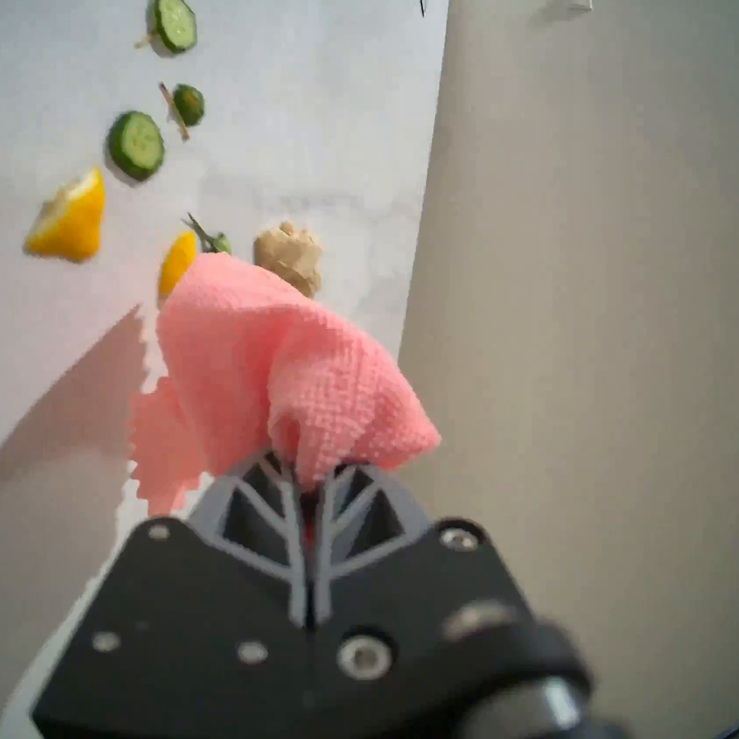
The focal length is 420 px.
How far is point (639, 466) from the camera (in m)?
0.79
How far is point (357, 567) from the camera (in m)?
0.07
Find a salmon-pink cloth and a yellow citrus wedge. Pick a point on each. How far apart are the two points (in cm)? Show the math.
Salmon-pink cloth: pixel (266, 369), depth ~ 11.8 cm
Yellow citrus wedge: pixel (67, 228), depth ~ 14.6 cm
Offset across the image ~ 8.9 cm
Depth offset = 14.6 - 11.8 = 2.8 cm
Distance = sqrt(offset across the image**2 + depth offset**2) = sqrt(8.9**2 + 2.8**2) = 9.3 cm
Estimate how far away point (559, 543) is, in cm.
80.8
